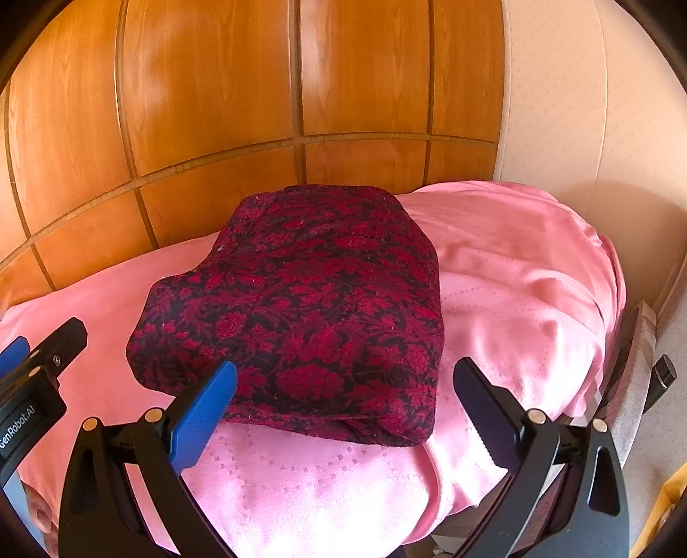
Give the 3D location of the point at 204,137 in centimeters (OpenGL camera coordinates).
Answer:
(-30.0, 33.4, -44.2)

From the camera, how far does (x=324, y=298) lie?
6.45 inches

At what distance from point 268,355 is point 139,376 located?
91 millimetres

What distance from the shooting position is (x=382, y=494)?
17.1 centimetres

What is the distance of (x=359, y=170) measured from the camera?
69.1 cm

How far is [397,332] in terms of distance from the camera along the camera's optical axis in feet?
0.533

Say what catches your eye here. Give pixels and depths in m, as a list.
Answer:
- folded garment [301,309]: 0.156 m

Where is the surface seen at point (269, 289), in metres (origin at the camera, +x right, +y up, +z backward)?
(-0.046, 0.001, -0.163)

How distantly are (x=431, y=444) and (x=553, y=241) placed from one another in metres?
0.500

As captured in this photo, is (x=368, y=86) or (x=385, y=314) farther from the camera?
(x=368, y=86)

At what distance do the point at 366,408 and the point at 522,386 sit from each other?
19.3cm

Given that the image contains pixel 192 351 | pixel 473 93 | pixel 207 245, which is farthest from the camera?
pixel 473 93

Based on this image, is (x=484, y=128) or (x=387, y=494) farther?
(x=484, y=128)

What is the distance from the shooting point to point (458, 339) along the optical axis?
27.4 cm

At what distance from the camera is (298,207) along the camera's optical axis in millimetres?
244

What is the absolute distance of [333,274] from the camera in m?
0.179

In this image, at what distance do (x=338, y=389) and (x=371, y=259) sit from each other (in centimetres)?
10.1

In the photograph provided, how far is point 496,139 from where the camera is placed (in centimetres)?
82.1
